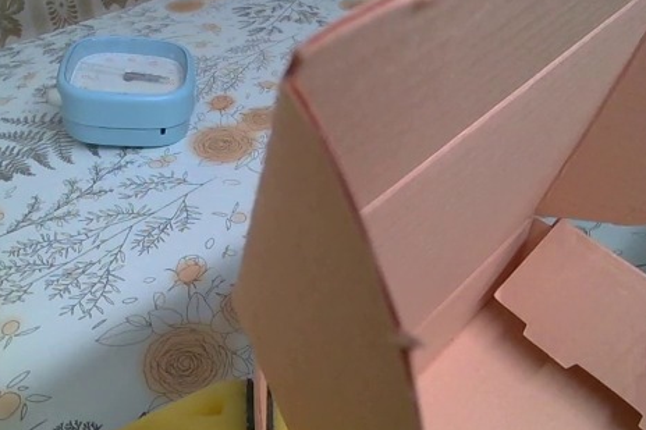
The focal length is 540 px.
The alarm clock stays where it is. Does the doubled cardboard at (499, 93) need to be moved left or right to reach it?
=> Left
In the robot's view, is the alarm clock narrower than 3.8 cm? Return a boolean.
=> False
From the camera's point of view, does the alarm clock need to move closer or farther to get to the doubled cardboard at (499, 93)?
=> Closer
